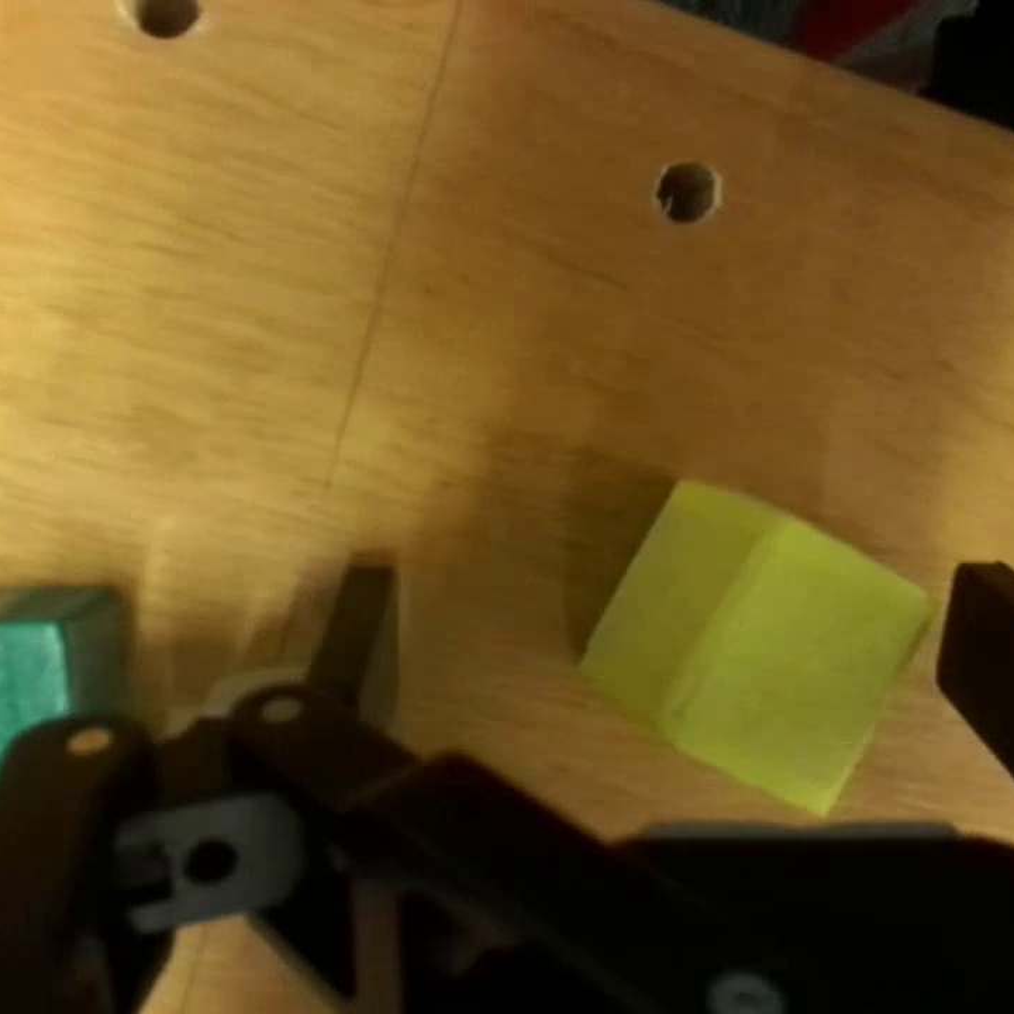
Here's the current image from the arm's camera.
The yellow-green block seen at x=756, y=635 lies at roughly 13 cm from the camera.
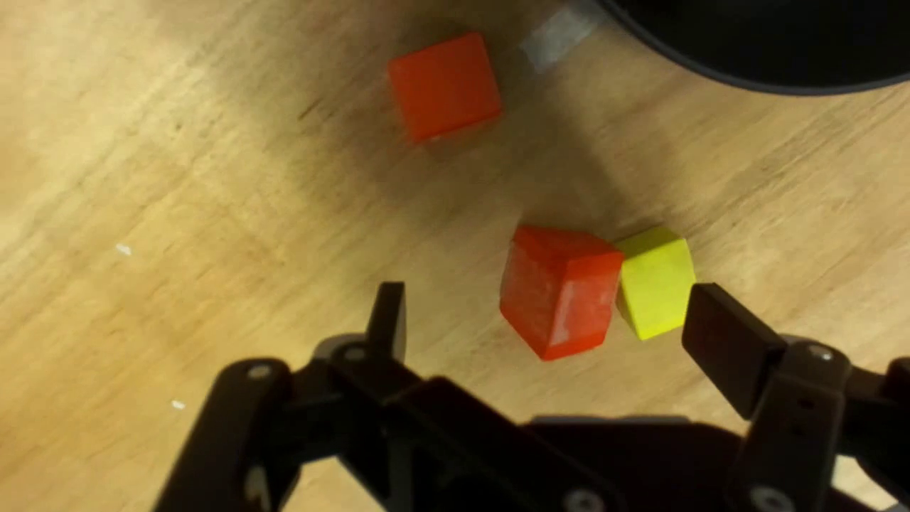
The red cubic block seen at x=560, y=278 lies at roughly 18 cm from the camera.
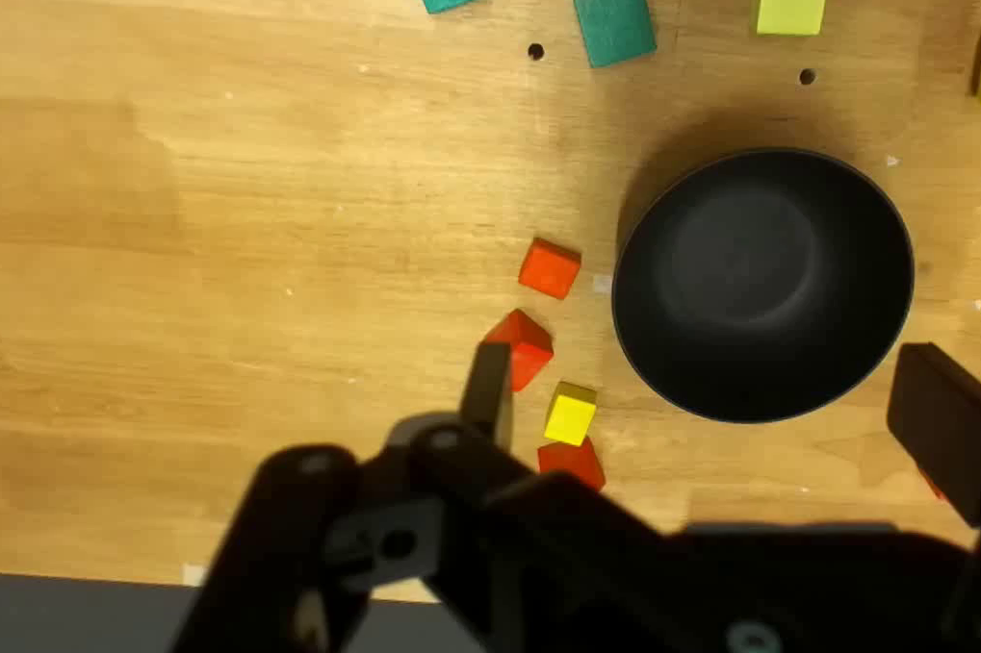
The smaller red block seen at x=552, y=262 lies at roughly 45 cm from the camera.
